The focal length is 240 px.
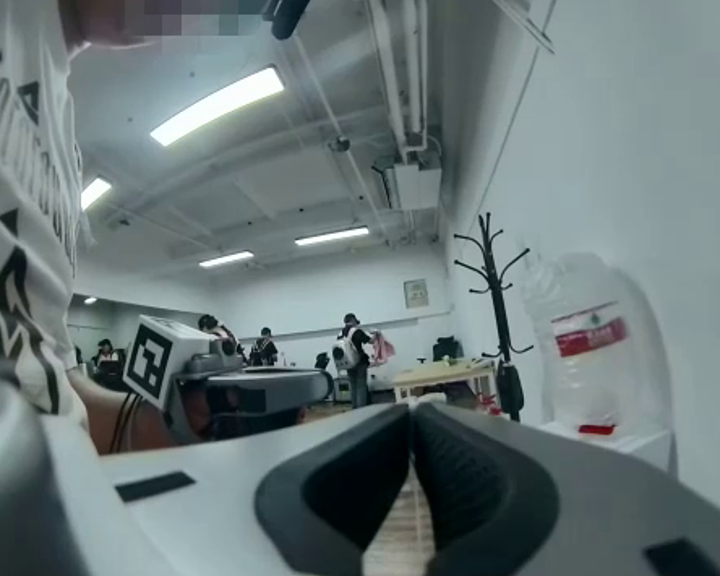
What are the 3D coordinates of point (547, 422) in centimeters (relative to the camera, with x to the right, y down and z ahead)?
(99.5, 76.6, 100.3)

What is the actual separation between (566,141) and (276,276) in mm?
5423

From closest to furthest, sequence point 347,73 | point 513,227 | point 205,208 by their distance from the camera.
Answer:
point 513,227, point 347,73, point 205,208

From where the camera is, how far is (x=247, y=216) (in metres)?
4.140

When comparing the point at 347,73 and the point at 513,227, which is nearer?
the point at 513,227

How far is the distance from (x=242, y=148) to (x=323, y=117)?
3.361 feet

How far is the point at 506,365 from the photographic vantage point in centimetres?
102.3

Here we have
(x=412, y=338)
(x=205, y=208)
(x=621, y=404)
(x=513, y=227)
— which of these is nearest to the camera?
(x=621, y=404)

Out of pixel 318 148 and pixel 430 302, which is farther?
pixel 430 302

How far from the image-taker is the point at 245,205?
3.779 meters

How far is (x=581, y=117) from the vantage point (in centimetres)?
47.2

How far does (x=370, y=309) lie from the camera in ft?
15.948

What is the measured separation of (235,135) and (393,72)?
200.4 cm

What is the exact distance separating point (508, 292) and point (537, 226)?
638mm

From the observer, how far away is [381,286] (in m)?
4.878

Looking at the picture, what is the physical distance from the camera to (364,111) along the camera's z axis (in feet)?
7.364

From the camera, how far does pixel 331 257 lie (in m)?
5.149

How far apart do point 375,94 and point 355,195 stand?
182.6cm

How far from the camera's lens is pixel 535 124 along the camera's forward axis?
74.7cm

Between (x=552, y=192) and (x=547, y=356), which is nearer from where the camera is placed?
(x=547, y=356)

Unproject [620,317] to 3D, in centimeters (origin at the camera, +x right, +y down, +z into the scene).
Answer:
(63.5, 8.0, 39.7)

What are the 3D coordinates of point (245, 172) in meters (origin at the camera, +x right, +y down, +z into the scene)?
(-1.482, -1.424, 2.872)

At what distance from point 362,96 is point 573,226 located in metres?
2.375
